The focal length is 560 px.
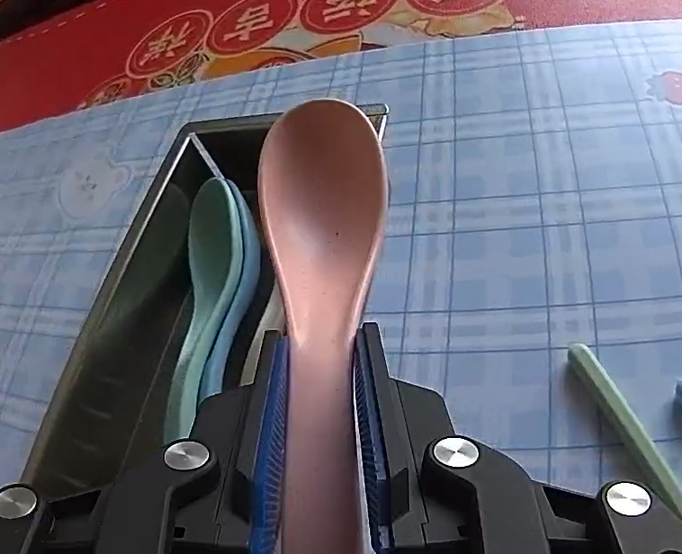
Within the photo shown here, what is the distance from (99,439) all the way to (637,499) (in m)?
0.179

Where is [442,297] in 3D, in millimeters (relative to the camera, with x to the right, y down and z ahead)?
(36, 8, 199)

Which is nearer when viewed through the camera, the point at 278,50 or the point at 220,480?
the point at 220,480

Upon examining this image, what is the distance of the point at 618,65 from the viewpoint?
0.762ft

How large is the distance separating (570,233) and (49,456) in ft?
0.662

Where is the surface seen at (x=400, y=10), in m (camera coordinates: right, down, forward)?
(0.038, -0.161, 0.309)

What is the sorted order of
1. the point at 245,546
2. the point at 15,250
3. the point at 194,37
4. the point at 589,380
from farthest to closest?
the point at 194,37 → the point at 15,250 → the point at 589,380 → the point at 245,546

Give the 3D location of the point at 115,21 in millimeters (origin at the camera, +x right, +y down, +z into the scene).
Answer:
(-210, -234, 447)

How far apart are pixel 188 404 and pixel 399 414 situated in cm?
10.5

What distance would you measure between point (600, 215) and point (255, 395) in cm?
15.6

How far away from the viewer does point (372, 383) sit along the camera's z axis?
0.330 ft

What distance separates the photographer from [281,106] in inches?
11.36

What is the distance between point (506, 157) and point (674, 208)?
0.075m

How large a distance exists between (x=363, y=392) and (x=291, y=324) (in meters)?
0.033

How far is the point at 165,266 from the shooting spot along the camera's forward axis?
0.221m

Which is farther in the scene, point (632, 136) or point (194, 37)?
point (194, 37)

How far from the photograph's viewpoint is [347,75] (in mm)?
286

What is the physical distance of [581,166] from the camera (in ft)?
0.687

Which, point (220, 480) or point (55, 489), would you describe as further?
point (55, 489)

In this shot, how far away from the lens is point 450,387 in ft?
0.590

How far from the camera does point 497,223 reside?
0.208 m

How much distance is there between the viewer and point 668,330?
0.163 m

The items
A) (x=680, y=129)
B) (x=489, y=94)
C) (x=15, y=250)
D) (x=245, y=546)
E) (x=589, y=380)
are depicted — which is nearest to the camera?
(x=245, y=546)
